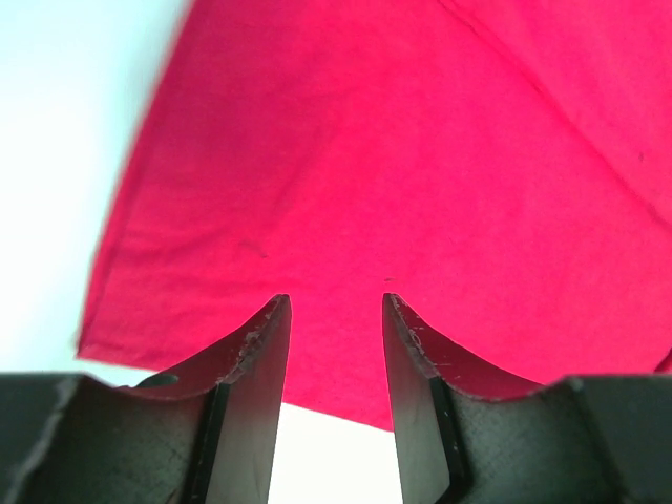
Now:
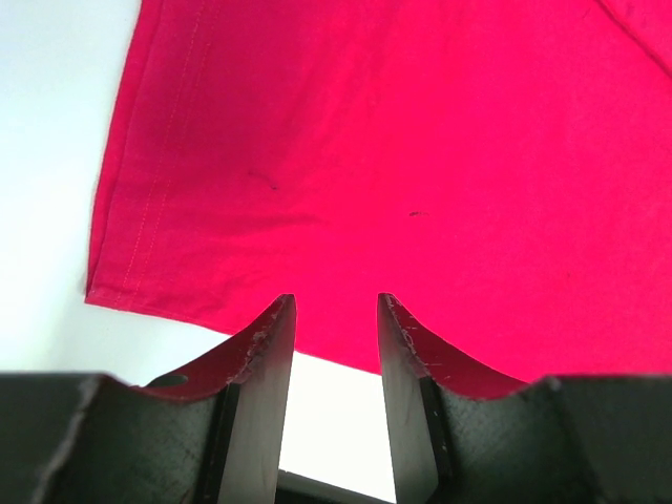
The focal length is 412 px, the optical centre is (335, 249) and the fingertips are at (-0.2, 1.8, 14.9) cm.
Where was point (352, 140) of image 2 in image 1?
[335, 216]
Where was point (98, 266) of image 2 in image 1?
[93, 325]
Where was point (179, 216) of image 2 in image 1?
[173, 280]
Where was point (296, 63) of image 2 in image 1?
[289, 150]
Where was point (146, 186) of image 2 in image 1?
[144, 253]
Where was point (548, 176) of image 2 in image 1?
[507, 248]
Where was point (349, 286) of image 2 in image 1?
[331, 342]
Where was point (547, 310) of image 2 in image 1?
[503, 362]
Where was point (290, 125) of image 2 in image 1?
[281, 202]
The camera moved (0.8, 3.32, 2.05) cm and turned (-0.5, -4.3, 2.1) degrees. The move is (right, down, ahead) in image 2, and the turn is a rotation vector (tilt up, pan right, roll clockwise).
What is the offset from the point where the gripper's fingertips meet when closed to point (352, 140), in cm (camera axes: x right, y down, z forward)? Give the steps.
Match in image 1: (335, 216)
Lens distortion: small
Corrected for the turn = (335, 216) rotated by (0.5, 4.3, -2.1) degrees = (365, 212)
Shift in y = 212 - 140 = 72 px
Pixels from centre = 212 - 249 = -37 px
Depth = (focal length · move down - pixels from centre · move ahead) / shift = (412 · 3.32 - (-37) · 2.05) / 72 = (1367.84 - (-75.85)) / 72 = 1443.69 / 72 = 20.1 cm
Right of the camera = (x - centre x) · depth / focal length = (352 - 335) · 20.1 / 412 = 0.8 cm
Down from the camera = (y - centre y) · depth / focal length = (140 - 249) · 20.1 / 412 = -5.3 cm
Offset = (right, down, depth) - fingertips = (0.8, -5.3, 20.1) - (-0.2, 1.8, 14.9) = (1.0, -7.1, 5.2) cm
Is that point where the fingertips would close? no
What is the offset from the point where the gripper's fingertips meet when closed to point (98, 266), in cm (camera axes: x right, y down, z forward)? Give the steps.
Match in image 1: (93, 325)
Lens distortion: small
Corrected for the turn = (93, 325) rotated by (0.5, 4.3, -2.1) degrees = (136, 326)
Shift in y = 326 - 266 = 60 px
Pixels from centre = 326 - 249 = 77 px
Depth = (focal length · move down - pixels from centre · move ahead) / shift = (412 · 3.32 - 77 · 2.05) / 60 = (1367.84 - 157.85) / 60 = 1209.99 / 60 = 20.2 cm
Right of the camera = (x - centre x) · depth / focal length = (98 - 335) · 20.2 / 412 = -11.6 cm
Down from the camera = (y - centre y) · depth / focal length = (266 - 249) · 20.2 / 412 = 0.8 cm
Offset = (right, down, depth) - fingertips = (-11.6, 0.8, 20.2) - (-0.2, 1.8, 14.9) = (-11.4, -1.0, 5.3) cm
Is that point where the fingertips would close? no
